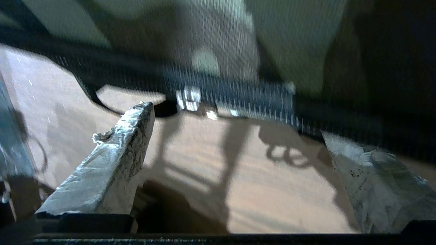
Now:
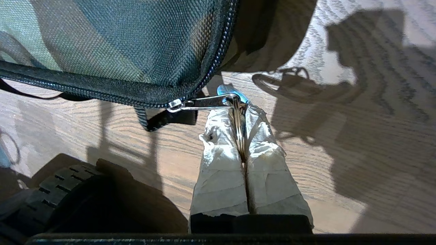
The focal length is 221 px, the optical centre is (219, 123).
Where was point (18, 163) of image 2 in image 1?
[43, 172]
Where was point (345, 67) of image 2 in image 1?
out of view
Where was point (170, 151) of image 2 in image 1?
[250, 182]
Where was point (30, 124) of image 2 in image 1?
[66, 131]
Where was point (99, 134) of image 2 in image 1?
[155, 152]
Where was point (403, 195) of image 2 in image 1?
out of view
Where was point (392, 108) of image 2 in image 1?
out of view
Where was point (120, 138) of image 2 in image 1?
[183, 159]
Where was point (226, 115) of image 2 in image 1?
moved
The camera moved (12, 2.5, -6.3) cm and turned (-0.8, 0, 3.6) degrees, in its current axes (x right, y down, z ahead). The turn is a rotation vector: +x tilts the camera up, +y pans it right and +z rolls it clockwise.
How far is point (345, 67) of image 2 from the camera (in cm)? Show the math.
In image 1: out of view, so can't triangulate
Depth ≈ 22.1 cm
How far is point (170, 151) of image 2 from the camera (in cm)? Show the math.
In image 1: (250, 182)
Lens distortion: small
Corrected for the turn = (250, 182) rotated by (0.8, 0, -3.6) degrees = (253, 177)
Parallax in x = 253 - 170 = 83 px
Pixels from centre = 253 - 219 = 34 px
Depth = (focal length × move right - pixels from centre × move ahead) / parallax = (221 × 12 - 34 × (-6.3)) / 83 = (2652 - (-214.2)) / 83 = 2866.2 / 83 = 34.5 cm
